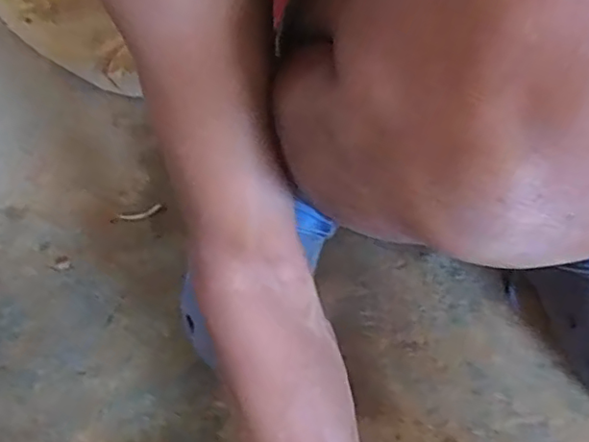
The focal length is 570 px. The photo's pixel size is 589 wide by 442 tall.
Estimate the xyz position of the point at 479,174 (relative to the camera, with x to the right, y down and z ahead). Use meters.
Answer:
(0.048, -0.012, 0.160)

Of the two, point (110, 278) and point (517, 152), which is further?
point (110, 278)

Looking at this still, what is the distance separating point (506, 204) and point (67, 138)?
575 millimetres

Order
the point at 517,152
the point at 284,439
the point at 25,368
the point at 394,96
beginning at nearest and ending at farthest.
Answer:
1. the point at 517,152
2. the point at 394,96
3. the point at 284,439
4. the point at 25,368

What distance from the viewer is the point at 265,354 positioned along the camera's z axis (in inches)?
13.67

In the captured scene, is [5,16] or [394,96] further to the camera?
[5,16]

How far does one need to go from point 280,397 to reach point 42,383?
0.251 m

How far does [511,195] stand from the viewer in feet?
0.528

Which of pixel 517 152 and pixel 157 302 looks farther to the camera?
pixel 157 302

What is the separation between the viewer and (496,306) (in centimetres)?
57.6

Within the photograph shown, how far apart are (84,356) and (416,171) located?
0.415m

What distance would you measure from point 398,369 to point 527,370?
11.4 cm

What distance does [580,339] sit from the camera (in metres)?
0.534

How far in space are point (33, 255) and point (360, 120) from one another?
462 millimetres

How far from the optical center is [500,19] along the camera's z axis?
14.7 cm

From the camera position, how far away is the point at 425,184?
17.2 cm

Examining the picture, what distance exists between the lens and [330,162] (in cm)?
21.9

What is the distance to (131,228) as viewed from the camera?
57.8 centimetres

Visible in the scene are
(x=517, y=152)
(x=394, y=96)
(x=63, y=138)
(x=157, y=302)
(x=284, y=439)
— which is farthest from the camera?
(x=63, y=138)

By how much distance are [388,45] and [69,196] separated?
492mm

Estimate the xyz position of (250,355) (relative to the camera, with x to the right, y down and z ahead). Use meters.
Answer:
(-0.027, 0.081, 0.345)

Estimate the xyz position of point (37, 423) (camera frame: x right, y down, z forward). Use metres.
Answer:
(-0.218, 0.172, 0.456)

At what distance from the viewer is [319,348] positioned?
14.45 inches
